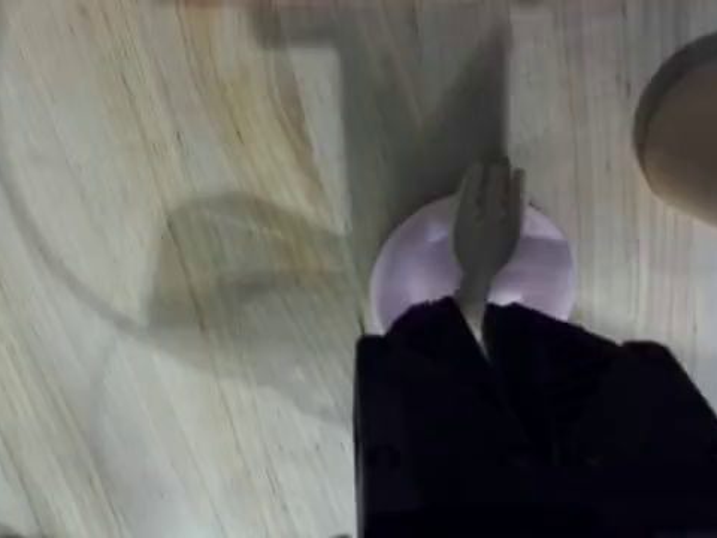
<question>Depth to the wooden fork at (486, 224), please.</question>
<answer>That's 0.197 m.</answer>
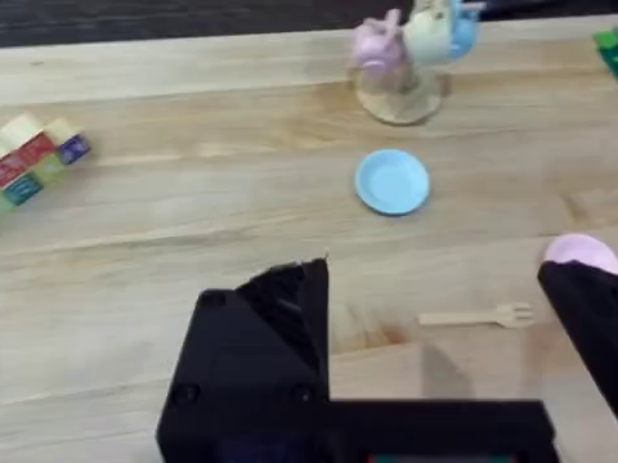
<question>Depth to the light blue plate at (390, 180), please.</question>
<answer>That's 0.507 m.</answer>
